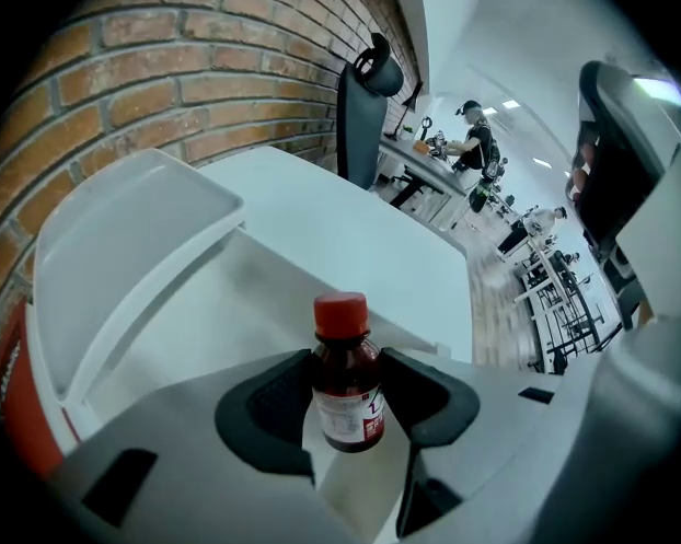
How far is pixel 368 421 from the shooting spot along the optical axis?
9.3 cm

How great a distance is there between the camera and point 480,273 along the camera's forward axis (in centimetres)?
190.7

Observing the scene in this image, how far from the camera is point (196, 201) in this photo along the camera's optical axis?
101 mm

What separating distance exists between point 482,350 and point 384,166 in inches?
99.41

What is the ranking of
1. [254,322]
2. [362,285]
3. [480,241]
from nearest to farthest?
[254,322] → [362,285] → [480,241]

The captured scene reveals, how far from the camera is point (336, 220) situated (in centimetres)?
26.3

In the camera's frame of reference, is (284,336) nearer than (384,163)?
Yes

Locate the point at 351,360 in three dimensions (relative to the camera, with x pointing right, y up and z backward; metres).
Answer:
(0.007, -0.056, -0.098)

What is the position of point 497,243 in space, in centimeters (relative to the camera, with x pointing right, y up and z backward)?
(325.0, 59.2, -262.0)

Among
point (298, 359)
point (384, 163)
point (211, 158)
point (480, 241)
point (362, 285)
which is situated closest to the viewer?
point (298, 359)

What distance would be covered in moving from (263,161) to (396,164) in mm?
2293

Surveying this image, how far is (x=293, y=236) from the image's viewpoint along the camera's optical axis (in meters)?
0.22

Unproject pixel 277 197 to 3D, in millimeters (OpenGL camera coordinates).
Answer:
(-106, 125, -255)

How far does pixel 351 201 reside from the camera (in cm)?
30.8

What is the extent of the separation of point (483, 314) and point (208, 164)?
2367mm

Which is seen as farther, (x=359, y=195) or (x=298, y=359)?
(x=359, y=195)

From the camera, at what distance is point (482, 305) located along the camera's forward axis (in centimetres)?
155.8

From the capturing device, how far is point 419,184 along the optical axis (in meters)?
0.74

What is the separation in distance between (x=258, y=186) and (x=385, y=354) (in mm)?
312

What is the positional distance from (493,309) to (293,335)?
2.47 metres

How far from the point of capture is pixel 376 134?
20.98 inches

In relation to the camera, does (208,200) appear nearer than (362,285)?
Yes

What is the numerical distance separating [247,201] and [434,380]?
30.1cm
